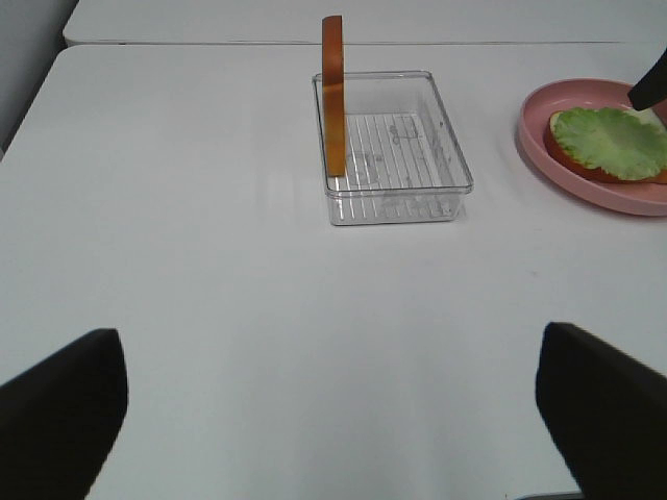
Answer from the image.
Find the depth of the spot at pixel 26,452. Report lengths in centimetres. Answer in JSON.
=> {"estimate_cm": 8.3}
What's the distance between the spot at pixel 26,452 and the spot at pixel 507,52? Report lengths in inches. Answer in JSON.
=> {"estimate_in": 28.8}
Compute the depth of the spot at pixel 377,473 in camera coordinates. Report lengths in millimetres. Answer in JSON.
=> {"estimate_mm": 333}
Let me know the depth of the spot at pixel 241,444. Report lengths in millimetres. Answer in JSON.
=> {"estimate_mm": 342}
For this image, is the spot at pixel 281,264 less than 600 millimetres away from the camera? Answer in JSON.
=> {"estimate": true}
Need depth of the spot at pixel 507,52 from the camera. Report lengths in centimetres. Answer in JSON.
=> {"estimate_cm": 70.0}
